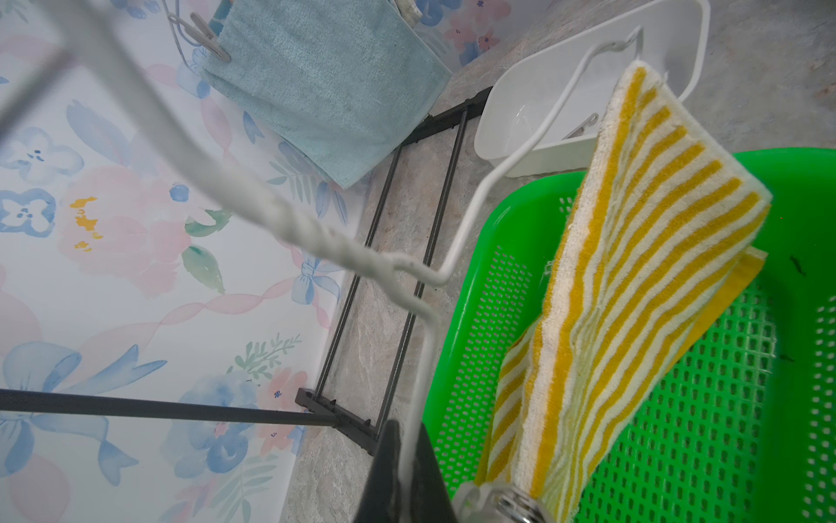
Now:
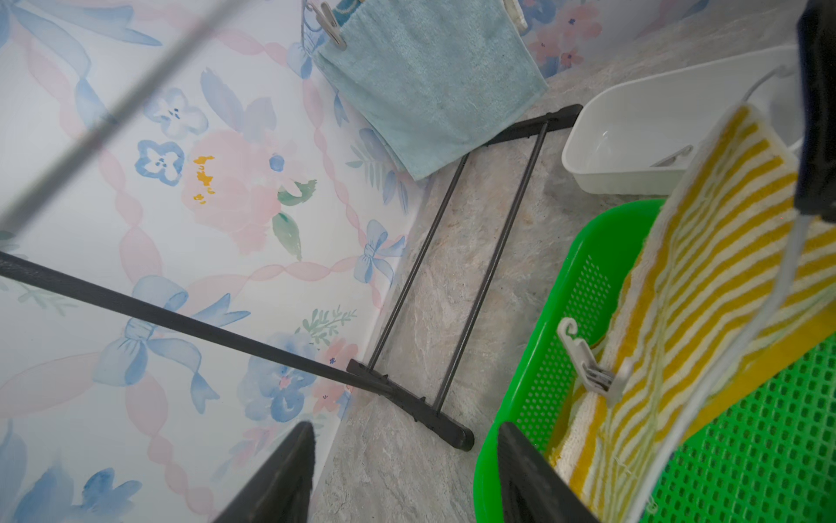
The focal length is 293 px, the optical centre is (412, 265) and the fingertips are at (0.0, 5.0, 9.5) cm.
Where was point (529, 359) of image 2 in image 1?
[442, 372]
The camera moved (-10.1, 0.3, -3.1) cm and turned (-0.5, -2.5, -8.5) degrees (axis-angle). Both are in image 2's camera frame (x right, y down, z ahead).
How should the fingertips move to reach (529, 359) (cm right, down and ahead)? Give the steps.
Match in image 1: (442, 372)
Lens distortion: small
Without the rotation = (442, 372) rotated by (0.5, 2.5, 8.5) degrees = (439, 374)
Disparity in x = 439 − 529 = -90 px
Pixels from centre = 439 − 412 = 27 px
Depth = (focal length × move right − pixels from centre × move ahead) / disparity = (293 × (-10.1) − 27 × (-3.1)) / (-90) = (-2959.3 − (-83.7)) / (-90) = -2875.6 / (-90) = 32.0 cm
Right of the camera ≈ 12.8 cm
Down from the camera ≈ 9.6 cm
From the fingertips = (right, down, depth) − fingertips = (12.8, 9.6, 32.0) − (0.0, 5.0, 9.5) = (12.8, 4.6, 22.5) cm
Would the fingertips close on that exact spot? no
